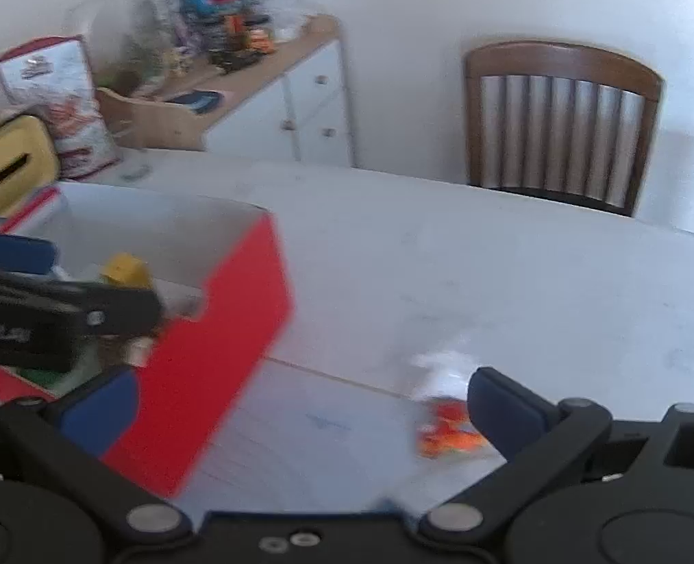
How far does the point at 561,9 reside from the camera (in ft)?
3.051

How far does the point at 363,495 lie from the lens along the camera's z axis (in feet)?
1.054

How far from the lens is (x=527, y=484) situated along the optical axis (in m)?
0.067

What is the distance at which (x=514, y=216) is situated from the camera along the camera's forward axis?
536 millimetres

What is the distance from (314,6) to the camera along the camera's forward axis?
1133 mm

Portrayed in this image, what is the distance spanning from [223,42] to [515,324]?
35.33 inches

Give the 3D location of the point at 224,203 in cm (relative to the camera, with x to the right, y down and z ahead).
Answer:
(-10.0, -6.3, 40.5)

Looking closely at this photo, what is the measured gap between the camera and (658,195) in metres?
1.109

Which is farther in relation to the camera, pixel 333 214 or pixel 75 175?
pixel 75 175

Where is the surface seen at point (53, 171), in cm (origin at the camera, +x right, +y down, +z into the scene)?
(-44.2, -16.4, 67.0)

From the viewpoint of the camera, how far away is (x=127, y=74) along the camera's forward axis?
0.848 metres

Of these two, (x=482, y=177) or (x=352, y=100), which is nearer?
(x=482, y=177)

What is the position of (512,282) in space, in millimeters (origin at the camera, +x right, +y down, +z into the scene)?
(154, 1, 462)

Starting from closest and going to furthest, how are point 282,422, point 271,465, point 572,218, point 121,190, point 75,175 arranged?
point 271,465, point 282,422, point 121,190, point 572,218, point 75,175

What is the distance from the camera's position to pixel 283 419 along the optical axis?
37.3 centimetres

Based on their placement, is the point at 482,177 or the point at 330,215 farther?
the point at 482,177

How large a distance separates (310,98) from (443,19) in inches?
14.41

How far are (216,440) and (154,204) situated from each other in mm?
222

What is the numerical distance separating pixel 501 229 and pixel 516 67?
2.084 ft

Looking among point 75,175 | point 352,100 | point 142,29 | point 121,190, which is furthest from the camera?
point 352,100

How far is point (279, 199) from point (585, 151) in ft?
2.636

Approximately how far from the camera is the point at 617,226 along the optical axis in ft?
1.657

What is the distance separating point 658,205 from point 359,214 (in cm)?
97.1
